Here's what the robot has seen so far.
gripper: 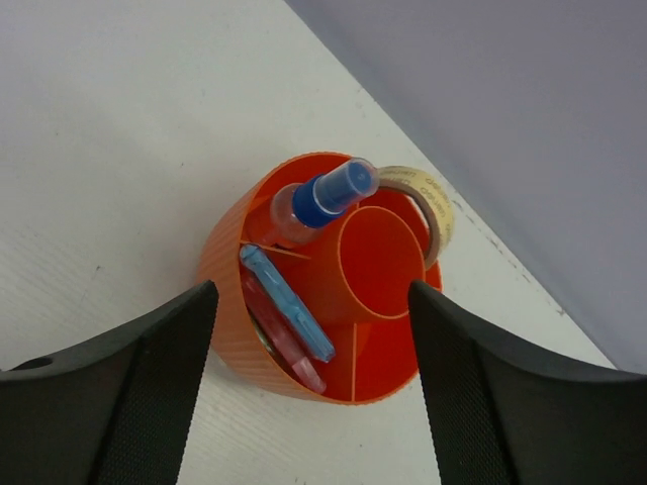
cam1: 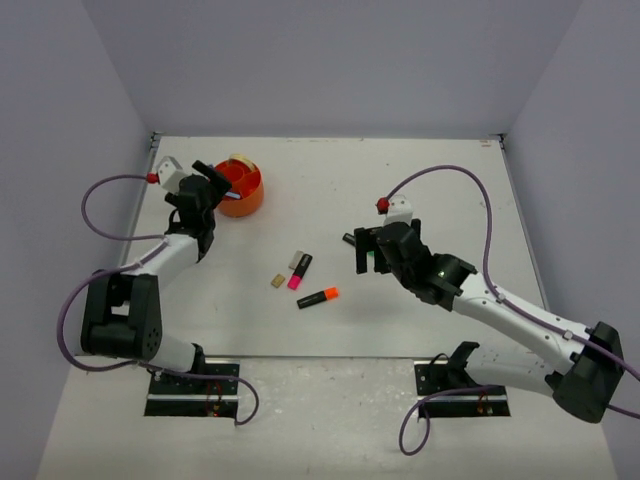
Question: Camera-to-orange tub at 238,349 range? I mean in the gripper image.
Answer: Roughly 21.3 cm from the viewpoint.

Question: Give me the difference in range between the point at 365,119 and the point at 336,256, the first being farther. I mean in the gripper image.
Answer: I'd say 22.0 cm.

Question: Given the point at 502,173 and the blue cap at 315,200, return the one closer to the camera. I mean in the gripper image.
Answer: The blue cap at 315,200 is nearer the lens.

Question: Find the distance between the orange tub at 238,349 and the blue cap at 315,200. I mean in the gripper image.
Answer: roughly 9.5 cm

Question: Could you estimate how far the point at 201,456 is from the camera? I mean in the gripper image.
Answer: It's roughly 24.4 cm from the lens.

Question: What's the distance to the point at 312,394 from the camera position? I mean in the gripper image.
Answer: That's 19.5 cm.

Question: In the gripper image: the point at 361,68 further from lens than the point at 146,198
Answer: Yes

